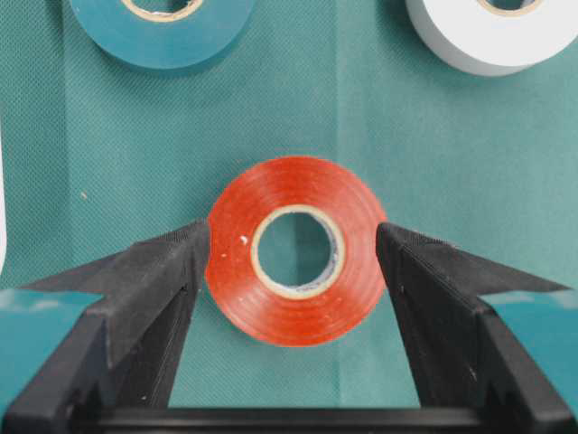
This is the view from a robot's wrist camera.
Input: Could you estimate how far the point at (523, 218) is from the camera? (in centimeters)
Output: 25.1 centimeters
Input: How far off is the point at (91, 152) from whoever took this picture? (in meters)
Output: 0.234 meters
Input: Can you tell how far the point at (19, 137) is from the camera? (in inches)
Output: 9.1 inches
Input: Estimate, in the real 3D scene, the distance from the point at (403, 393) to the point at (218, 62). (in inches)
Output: 6.3 inches
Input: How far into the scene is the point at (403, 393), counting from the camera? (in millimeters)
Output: 246 millimeters
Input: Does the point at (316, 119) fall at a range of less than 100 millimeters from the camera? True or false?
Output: False
